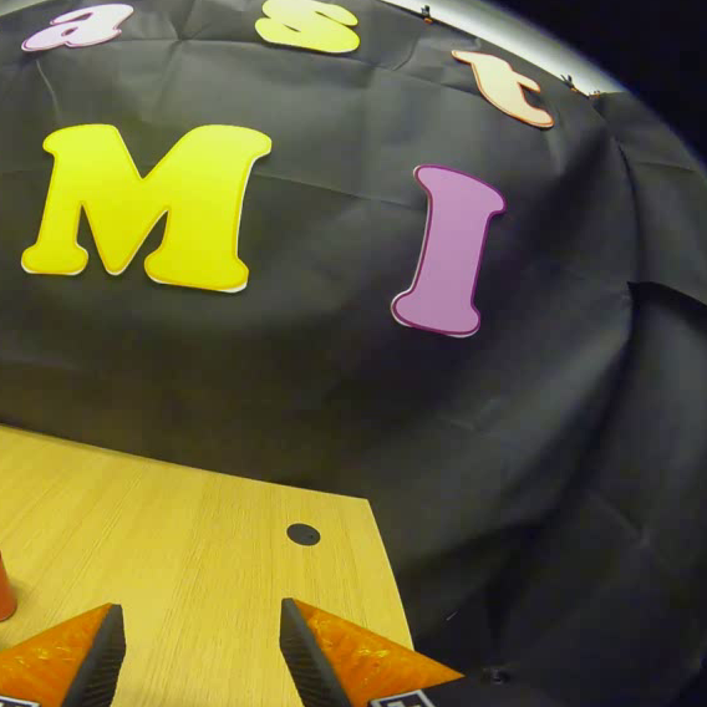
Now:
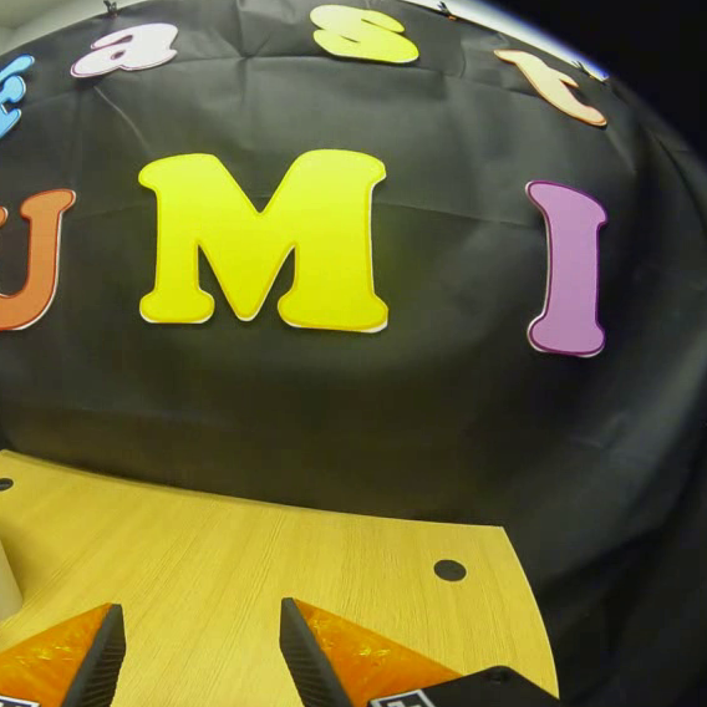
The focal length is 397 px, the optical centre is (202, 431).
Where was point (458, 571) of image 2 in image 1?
[312, 536]
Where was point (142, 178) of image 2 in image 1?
[46, 143]
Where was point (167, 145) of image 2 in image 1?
[77, 115]
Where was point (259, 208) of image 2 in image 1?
[143, 174]
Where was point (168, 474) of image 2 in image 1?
[37, 423]
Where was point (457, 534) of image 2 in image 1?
[317, 501]
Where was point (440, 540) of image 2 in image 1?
[298, 505]
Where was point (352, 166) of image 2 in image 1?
[240, 140]
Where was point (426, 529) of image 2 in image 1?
[285, 493]
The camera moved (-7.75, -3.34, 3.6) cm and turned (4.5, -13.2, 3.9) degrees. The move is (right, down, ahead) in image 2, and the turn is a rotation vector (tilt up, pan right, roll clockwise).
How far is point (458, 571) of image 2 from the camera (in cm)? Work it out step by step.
Same point in image 1: (312, 536)
Lens distortion: too large to triangulate
Estimated depth ≈ 48.7 cm
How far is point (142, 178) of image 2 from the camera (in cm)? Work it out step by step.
Same point in image 1: (46, 143)
Lens distortion: too large to triangulate
Estimated depth ≈ 49.1 cm
